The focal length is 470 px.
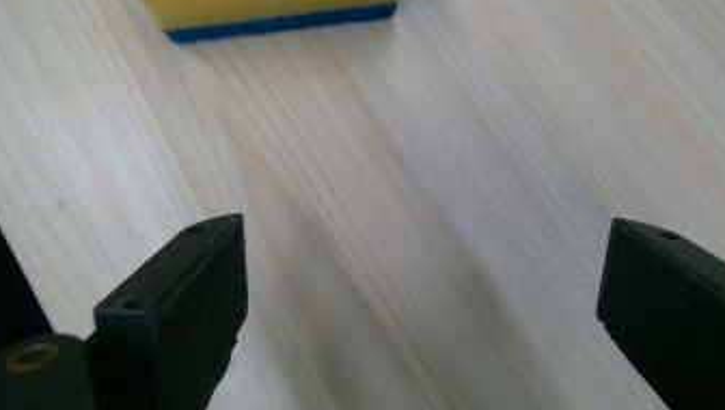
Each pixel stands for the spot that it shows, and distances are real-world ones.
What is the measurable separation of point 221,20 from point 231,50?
11 millimetres

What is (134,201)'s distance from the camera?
13.6 cm

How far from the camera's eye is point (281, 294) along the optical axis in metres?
0.132

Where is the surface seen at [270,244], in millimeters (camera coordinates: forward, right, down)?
(134, -26, 11)

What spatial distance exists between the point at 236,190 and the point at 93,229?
0.041m

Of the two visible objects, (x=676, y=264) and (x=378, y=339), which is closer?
(x=676, y=264)

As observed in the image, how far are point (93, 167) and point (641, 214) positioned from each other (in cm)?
16.3

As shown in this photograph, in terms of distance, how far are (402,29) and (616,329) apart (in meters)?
0.104

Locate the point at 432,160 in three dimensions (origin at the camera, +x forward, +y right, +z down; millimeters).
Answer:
(139, 21, -13)

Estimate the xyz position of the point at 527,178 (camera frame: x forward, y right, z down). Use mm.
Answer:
(139, 49, -8)

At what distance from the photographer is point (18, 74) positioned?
0.462 ft

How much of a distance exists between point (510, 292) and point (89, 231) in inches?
4.75

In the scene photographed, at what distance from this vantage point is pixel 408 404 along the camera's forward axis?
0.421 feet

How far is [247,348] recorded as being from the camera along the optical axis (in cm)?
13.0

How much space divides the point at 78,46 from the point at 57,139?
29 millimetres

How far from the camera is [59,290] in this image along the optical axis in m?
0.131

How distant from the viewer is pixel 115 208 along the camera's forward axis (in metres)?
0.135

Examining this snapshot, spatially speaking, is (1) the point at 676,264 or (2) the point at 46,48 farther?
(2) the point at 46,48

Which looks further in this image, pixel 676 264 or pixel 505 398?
pixel 505 398

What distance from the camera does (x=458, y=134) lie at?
0.461 ft

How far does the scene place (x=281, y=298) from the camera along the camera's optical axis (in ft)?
0.432
